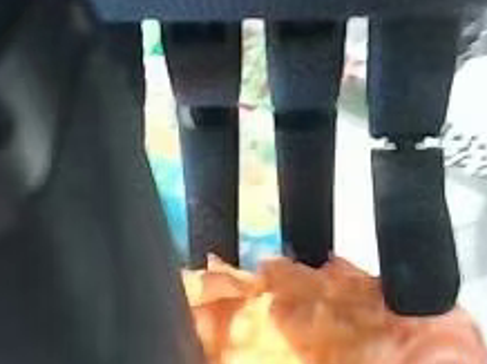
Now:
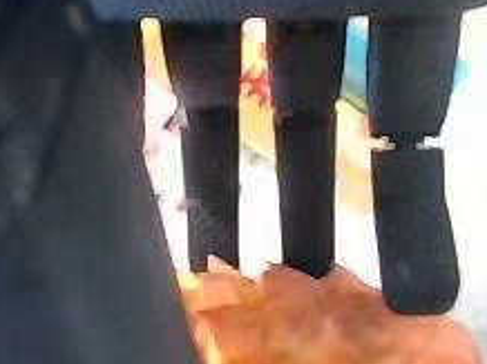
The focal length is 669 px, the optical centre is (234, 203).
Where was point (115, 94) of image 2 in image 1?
on the gripper
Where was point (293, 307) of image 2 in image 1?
moved
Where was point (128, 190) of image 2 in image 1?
on the gripper
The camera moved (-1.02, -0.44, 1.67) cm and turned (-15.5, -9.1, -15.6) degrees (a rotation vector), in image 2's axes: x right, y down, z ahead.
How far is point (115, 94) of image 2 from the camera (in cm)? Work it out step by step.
In image 1: it moves with the camera, so can't triangulate
Estimated depth ≈ 5.5 cm
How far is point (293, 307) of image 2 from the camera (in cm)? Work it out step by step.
In image 1: it moved, so can't triangulate
Estimated depth ≈ 13.7 cm
